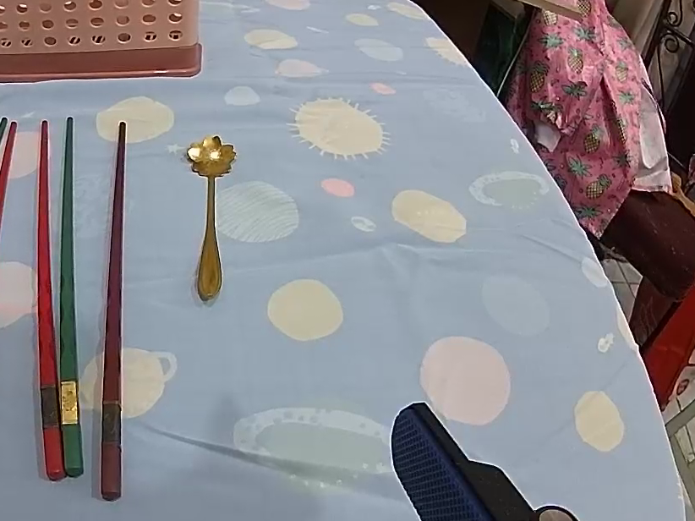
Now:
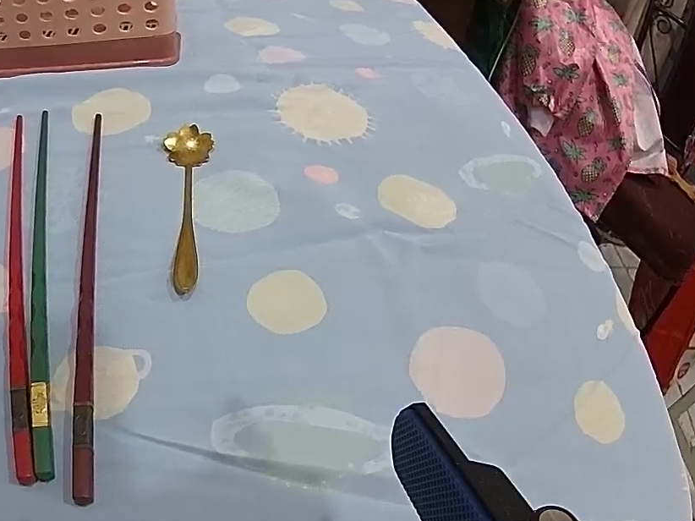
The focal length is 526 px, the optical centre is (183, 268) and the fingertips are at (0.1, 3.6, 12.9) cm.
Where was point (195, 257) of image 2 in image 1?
[218, 265]
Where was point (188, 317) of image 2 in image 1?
[212, 323]
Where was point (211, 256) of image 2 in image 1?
[234, 265]
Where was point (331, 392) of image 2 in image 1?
[347, 397]
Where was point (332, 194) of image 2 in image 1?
[348, 208]
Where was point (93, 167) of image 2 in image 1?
[118, 174]
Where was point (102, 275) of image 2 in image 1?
[128, 280]
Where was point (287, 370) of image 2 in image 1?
[306, 376]
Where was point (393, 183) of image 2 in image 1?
[406, 197]
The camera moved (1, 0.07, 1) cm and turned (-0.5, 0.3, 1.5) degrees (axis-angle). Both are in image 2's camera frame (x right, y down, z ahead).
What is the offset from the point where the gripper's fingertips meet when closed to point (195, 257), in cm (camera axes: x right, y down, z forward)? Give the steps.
In image 1: (218, 265)
Lens distortion: small
Corrected for the turn = (218, 265) rotated by (0.5, -0.3, -1.5) degrees = (215, 260)
Parallax in x = 215 - 195 = 20 px
Pixels from centre = 215 - 183 = 32 px
Depth = (focal length × move right - pixels from centre × move ahead) / parallax = (526 × 1 - 32 × 1) / 20 = (526 - 32) / 20 = 494 / 20 = 24.7 cm
Right of the camera = (x - centre x) × depth / focal length = (195 - 183) × 24.7 / 526 = 0.6 cm
Down from the camera = (y - centre y) × depth / focal length = (257 - 268) × 24.7 / 526 = -0.5 cm
From the fingertips = (right, down, depth) - fingertips = (0.6, -0.5, 24.7) - (0.1, 3.6, 12.9) = (0.5, -4.1, 11.8) cm
Between the fingers? no
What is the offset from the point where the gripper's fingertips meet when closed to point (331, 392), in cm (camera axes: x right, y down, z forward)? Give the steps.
In image 1: (347, 397)
Lens distortion: too large to triangulate
Depth ≈ 20.1 cm
Right of the camera ≈ 6.0 cm
Down from the camera ≈ 5.0 cm
From the fingertips = (right, down, depth) - fingertips = (6.0, 5.0, 20.1) - (0.1, 3.6, 12.9) = (5.9, 1.4, 7.2) cm
Between the fingers? no
